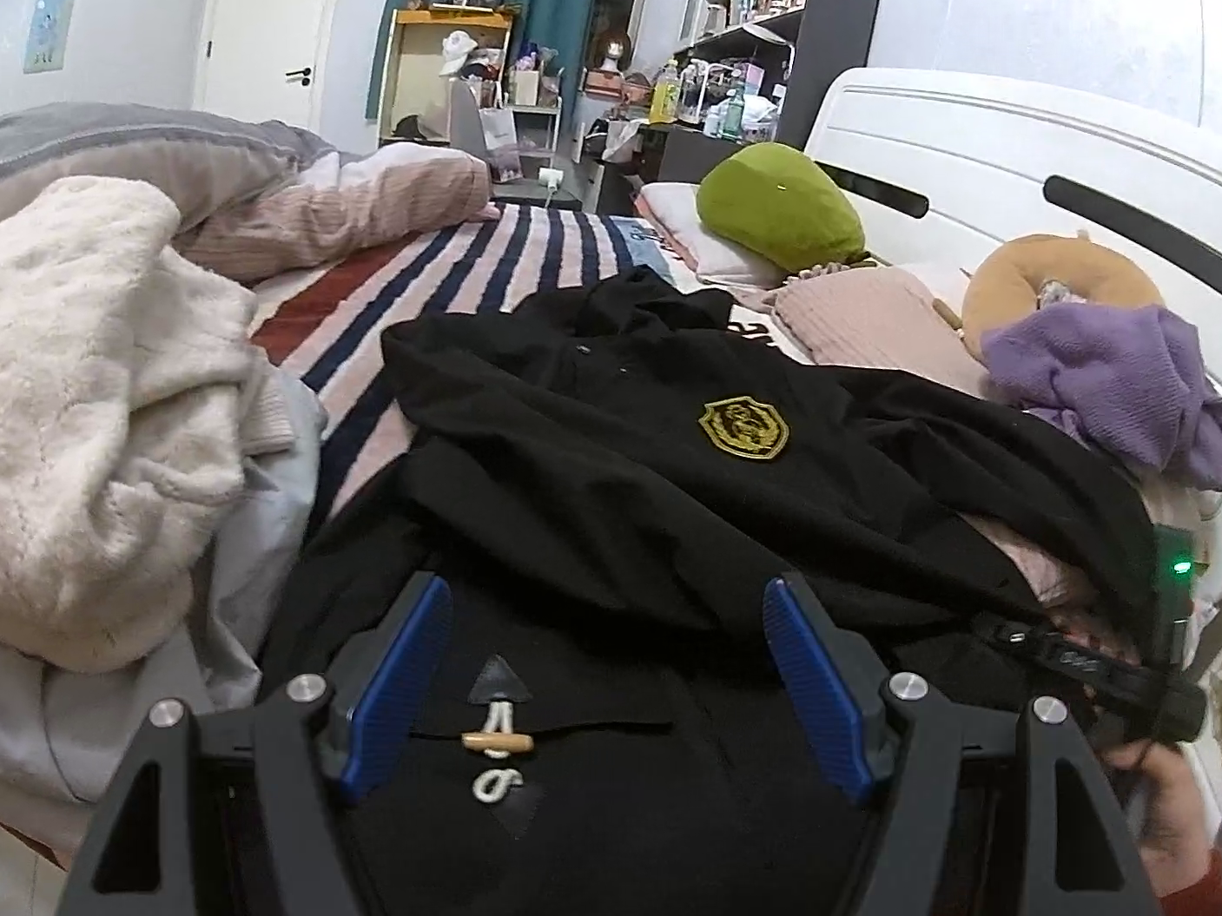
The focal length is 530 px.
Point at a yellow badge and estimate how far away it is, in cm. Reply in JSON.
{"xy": [744, 429], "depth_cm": 49.4}
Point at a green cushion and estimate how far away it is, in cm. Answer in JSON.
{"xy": [777, 214], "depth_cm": 88.3}
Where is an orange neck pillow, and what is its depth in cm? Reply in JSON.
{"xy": [1046, 288], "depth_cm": 56.4}
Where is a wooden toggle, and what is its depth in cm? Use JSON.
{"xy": [497, 741], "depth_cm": 20.6}
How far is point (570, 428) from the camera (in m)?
0.375
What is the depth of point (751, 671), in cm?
26.4
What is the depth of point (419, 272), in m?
0.770
